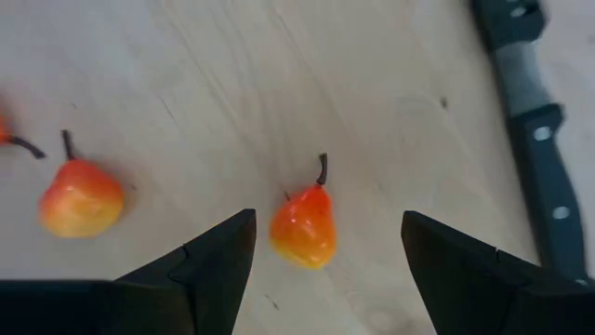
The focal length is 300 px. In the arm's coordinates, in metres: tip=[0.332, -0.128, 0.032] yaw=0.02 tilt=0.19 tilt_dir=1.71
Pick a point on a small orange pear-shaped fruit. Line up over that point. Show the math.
Small orange pear-shaped fruit: at (304, 226)
Spot straight below the gripper: (324, 205)
Offset right in the image ~ -0.009 m
Offset up in the image ~ -0.007 m
Image right, in the arm's axes = (cos(yaw), sin(yaw)) = (cos(0.02), sin(0.02)) = (1.000, 0.020)
Image up, in the arm's axes = (-sin(yaw), cos(yaw)) = (-0.020, 1.000)
Move = offset right * image right + offset up * image up = -0.009 * (1.000, 0.020) + (-0.007) * (-0.020, 1.000) = (-0.009, -0.007) m
New position = tip + move = (0.332, -0.128) + (-0.009, -0.007) = (0.323, -0.135) m
Length of the move = sqrt((-0.009)**2 + (-0.007)**2) = 0.011 m
Already lined up (within 0.02 m)? 0.011 < 0.02, so yes
